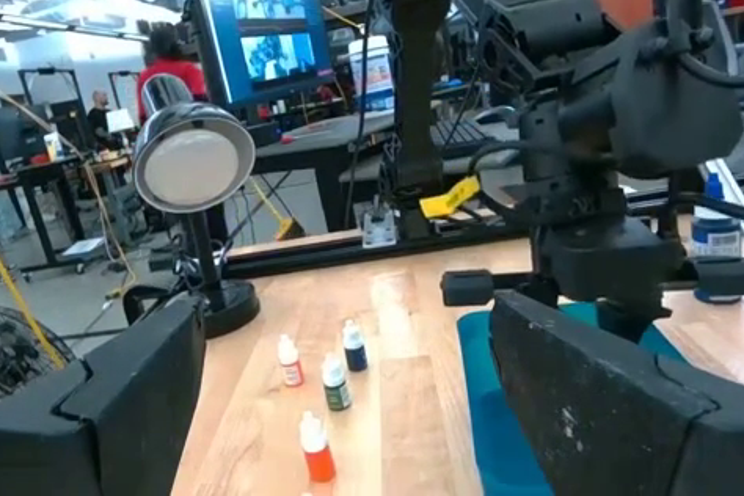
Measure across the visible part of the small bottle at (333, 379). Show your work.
Actual size ≈ 4.8 cm
Opposite edges: (327, 353), (341, 410)
Size in the image = √((341 - 327)² + (410 - 353)²) = 59 px
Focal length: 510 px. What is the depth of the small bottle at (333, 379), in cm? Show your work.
Distance from the camera = focal length · actual size / size in the image = 510 · 4.8 / 59 = 41.5 cm
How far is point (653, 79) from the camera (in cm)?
25.1
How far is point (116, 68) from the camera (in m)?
5.077
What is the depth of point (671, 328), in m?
0.440
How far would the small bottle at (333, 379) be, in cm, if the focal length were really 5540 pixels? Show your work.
Distance from the camera = focal length · actual size / size in the image = 5540 · 4.8 / 59 = 450.7 cm
